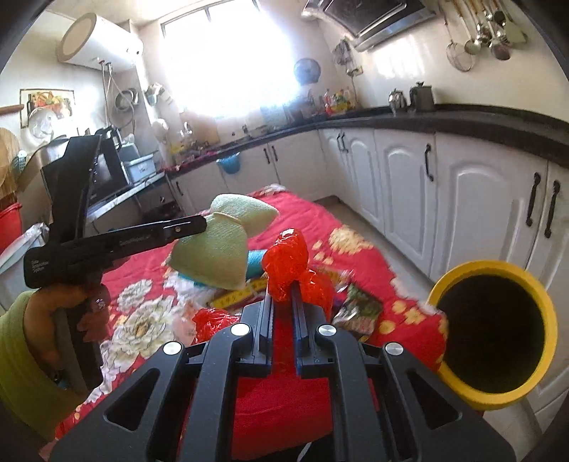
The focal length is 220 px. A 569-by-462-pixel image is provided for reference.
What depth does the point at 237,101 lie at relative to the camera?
188.3 cm

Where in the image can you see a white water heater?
[97, 44]

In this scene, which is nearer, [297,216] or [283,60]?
[297,216]

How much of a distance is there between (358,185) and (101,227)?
5.549ft

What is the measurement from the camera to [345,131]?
1152mm

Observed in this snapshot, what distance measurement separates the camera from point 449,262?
0.617 m

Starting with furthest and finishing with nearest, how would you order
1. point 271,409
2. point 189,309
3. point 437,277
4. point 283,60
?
point 283,60 → point 437,277 → point 189,309 → point 271,409

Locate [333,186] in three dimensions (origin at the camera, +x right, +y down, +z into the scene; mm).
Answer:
(427, -400, 1781)

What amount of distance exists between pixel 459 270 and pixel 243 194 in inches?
63.83

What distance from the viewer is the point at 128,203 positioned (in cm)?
146.1

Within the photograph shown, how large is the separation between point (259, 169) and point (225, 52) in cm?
145.4

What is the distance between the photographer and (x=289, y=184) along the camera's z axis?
5.796 ft

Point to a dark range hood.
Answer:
(370,14)

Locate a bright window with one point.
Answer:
[227,57]

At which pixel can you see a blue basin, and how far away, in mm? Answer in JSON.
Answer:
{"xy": [228, 164], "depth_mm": 1540}

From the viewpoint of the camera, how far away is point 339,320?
202 millimetres

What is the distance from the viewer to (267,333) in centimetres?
8.0

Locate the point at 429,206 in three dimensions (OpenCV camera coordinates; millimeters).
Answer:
(535, -98, 660)

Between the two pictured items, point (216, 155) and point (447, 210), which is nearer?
point (447, 210)

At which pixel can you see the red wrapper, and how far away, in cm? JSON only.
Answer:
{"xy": [286, 263], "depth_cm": 11.9}

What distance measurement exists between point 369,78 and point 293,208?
163.2 centimetres

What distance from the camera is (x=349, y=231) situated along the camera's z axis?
0.389 m
